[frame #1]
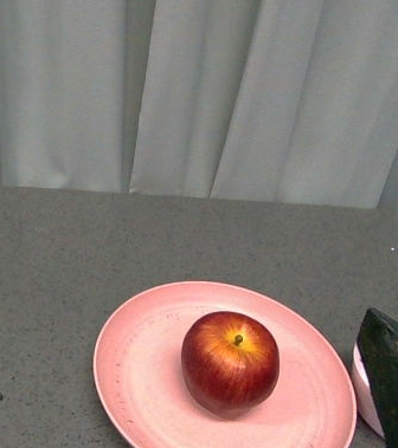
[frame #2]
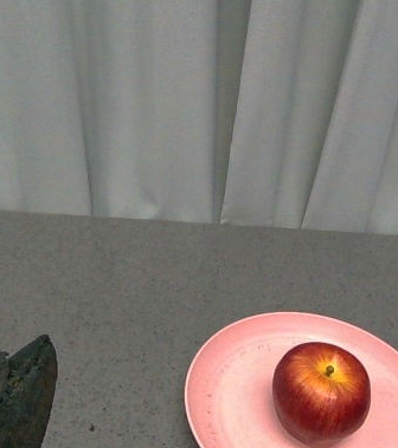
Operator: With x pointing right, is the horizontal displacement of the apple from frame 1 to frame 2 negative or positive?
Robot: Positive.
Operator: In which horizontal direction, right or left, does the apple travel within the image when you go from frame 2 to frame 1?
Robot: Left.
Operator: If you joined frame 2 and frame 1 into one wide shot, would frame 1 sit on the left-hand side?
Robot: No.
